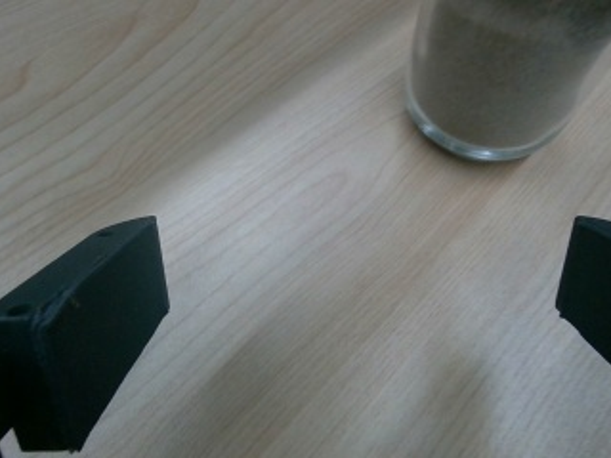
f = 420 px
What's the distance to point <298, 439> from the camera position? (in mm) roughly 102 mm
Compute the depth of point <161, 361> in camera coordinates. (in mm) roughly 111 mm
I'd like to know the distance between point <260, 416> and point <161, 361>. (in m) roughly 0.03 m
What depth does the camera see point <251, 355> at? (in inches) roughly 4 in
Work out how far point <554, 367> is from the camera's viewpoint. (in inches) roughly 4 in
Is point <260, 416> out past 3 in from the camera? yes
